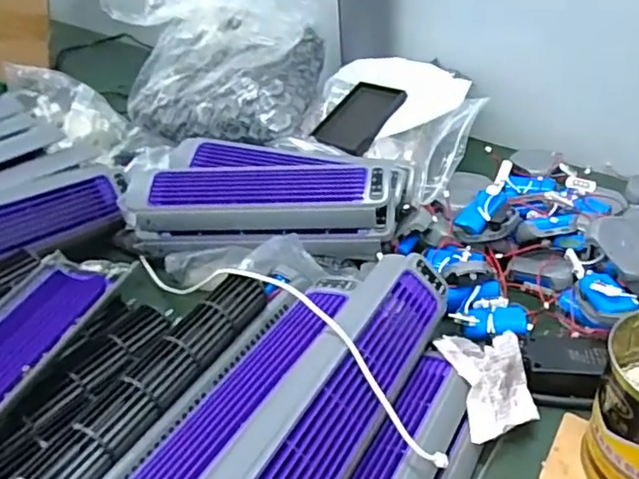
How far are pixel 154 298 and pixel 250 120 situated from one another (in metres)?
0.275

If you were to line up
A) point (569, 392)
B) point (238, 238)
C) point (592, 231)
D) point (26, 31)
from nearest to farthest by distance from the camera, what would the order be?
point (569, 392) → point (592, 231) → point (238, 238) → point (26, 31)

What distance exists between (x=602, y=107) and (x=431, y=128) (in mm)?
329

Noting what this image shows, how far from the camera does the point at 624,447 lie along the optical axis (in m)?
0.420

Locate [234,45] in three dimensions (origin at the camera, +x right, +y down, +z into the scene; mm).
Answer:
(-111, -263, 828)

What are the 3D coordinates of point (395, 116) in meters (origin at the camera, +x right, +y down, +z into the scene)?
(0.106, -0.169, 0.811)

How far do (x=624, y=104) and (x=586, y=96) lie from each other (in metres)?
0.063

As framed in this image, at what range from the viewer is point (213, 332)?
1.663 feet

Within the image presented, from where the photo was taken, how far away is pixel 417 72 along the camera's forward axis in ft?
2.800

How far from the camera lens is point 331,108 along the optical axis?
35.22 inches

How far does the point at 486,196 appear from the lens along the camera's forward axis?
0.661 m

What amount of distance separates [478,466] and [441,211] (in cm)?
33.1

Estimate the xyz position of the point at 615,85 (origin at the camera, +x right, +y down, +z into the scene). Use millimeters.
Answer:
(480, -252, 906)

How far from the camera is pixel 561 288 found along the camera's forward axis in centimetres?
61.7

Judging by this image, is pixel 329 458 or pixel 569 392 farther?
pixel 569 392

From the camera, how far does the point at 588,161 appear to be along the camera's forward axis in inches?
36.22

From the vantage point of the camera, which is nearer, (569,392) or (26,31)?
(569,392)

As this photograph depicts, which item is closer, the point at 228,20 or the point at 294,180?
the point at 294,180

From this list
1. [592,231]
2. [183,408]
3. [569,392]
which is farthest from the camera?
[592,231]

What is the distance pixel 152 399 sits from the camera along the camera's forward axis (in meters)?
0.469

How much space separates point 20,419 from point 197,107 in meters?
0.474

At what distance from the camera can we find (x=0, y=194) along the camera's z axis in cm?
70.3

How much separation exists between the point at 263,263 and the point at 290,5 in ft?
1.533
